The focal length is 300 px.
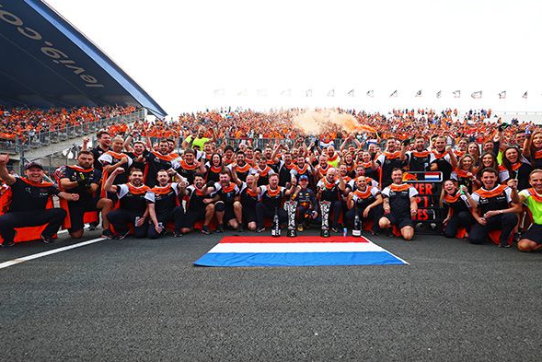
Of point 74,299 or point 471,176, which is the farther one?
point 471,176

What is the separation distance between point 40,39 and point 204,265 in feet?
93.8

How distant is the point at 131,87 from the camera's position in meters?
32.3

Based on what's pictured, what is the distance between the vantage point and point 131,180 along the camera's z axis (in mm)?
5425

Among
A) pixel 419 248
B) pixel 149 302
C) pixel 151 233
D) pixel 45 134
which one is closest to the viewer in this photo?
pixel 149 302

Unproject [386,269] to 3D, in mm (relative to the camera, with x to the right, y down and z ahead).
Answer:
(1322, 1005, 3388)

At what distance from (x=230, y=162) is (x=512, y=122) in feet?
124

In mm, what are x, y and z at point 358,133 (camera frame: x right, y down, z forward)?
(6745, -3681, 22990)

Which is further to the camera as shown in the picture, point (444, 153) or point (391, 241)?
point (444, 153)

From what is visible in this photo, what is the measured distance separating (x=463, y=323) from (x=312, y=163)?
529cm

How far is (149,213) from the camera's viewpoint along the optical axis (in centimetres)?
536

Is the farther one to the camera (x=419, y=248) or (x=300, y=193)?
(x=300, y=193)

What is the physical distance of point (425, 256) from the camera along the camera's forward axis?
3.96 meters

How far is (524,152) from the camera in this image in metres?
4.99

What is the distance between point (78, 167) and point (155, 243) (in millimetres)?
2037

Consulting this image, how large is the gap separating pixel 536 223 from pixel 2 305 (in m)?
6.32

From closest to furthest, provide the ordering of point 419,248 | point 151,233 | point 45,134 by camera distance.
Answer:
point 419,248 < point 151,233 < point 45,134

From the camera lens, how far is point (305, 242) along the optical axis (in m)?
4.87

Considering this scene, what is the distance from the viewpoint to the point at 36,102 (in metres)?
33.0

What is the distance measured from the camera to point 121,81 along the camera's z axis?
30522 millimetres

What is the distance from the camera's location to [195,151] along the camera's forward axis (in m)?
6.80

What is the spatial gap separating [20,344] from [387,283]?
9.52 ft

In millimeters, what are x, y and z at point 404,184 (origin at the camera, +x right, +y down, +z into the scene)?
(2489, 68, 5535)
